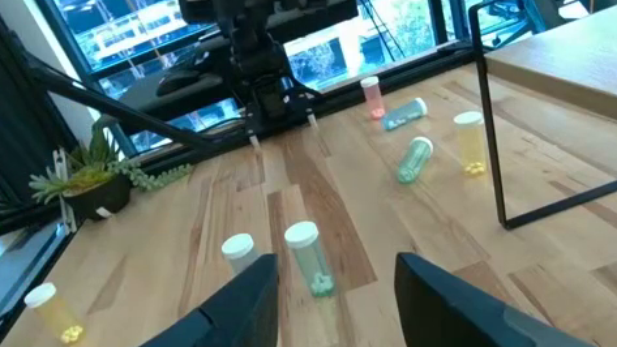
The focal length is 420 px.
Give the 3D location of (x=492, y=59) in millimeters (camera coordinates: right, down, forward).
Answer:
(122, -75, 285)

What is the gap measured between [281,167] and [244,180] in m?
0.056

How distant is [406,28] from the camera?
3386 mm

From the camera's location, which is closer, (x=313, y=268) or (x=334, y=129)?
(x=313, y=268)

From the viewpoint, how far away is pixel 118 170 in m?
0.662

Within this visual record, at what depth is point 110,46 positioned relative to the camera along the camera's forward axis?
11.067 ft

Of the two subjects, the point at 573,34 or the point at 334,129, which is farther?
the point at 334,129

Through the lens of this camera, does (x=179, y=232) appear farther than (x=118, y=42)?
No

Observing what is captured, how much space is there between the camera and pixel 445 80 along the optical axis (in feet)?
2.335

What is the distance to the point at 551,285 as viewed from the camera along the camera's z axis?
28.8 cm

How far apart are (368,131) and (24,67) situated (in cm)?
53.1

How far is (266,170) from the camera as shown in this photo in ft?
2.034

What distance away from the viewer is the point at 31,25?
10.039 feet

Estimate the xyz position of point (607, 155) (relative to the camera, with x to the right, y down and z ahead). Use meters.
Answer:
(0.278, -0.016, 0.395)

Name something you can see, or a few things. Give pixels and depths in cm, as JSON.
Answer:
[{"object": "teal-green bottle", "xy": [308, 256], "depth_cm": 33.2}]

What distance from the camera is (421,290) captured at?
86 millimetres

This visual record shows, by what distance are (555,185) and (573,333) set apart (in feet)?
0.549

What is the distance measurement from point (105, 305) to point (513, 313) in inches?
18.21
